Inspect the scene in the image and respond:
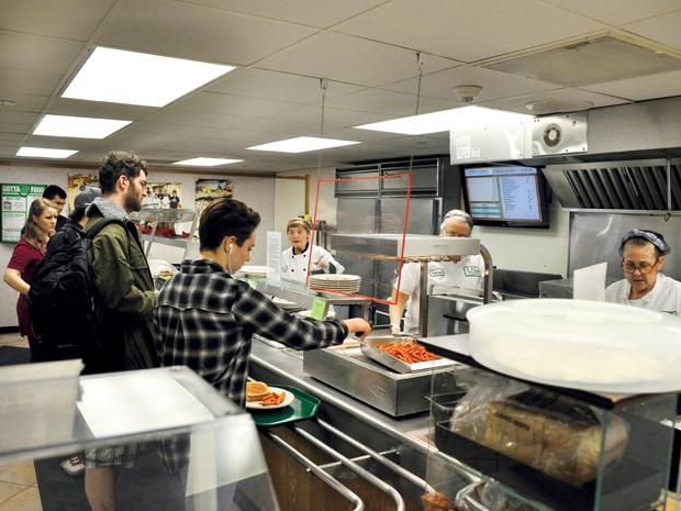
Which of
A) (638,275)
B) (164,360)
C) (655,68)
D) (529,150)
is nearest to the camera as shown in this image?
(164,360)

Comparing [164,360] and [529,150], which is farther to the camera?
[529,150]

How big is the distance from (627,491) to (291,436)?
2.04 m

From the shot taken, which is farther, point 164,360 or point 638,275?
point 638,275

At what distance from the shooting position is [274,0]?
6.75ft

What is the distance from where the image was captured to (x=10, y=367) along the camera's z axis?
97 centimetres

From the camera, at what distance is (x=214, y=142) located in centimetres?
604

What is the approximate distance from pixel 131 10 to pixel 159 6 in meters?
0.14

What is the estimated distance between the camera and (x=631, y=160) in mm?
4193

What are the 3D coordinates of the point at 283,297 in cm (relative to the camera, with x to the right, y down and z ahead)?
(-31, 23, 307)

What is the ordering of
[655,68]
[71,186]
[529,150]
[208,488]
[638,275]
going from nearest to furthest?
[208,488] < [655,68] < [638,275] < [529,150] < [71,186]

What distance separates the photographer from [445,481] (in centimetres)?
152

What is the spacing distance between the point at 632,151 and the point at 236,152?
183 inches

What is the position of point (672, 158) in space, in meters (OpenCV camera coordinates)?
(2.35, -0.68, 3.94)

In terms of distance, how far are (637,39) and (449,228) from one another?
2178mm

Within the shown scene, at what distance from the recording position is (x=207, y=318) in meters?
2.15

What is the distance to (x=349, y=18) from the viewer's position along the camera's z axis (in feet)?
7.25

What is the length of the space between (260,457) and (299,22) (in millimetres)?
1815

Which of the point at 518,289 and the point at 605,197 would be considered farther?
the point at 518,289

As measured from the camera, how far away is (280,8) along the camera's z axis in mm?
2132

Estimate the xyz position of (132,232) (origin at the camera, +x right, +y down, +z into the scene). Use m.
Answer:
(-1.06, -0.12, 2.88)

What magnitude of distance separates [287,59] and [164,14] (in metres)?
0.73

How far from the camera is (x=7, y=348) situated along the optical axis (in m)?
7.68
